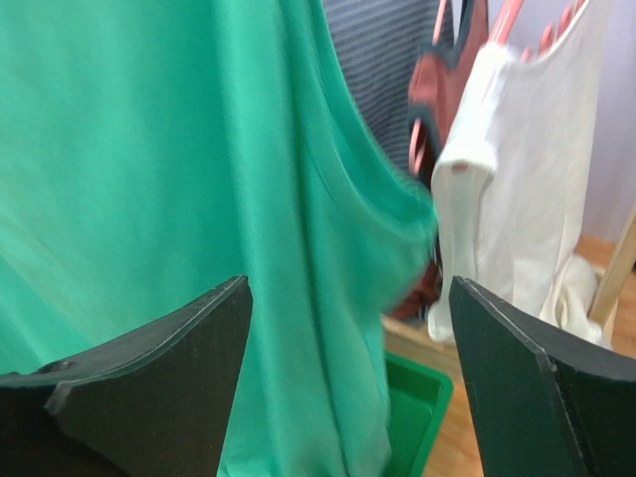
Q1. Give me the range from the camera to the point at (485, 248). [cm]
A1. 36.6 centimeters from the camera.

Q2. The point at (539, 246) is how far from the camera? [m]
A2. I'd estimate 0.445 meters.

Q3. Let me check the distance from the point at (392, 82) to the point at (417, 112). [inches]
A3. My estimate is 7.6 inches.

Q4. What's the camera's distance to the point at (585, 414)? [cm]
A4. The point at (585, 414) sits about 6.0 centimeters away.

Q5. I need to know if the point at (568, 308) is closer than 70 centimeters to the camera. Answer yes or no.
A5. Yes.

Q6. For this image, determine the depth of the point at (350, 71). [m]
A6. Looks like 0.440 meters.

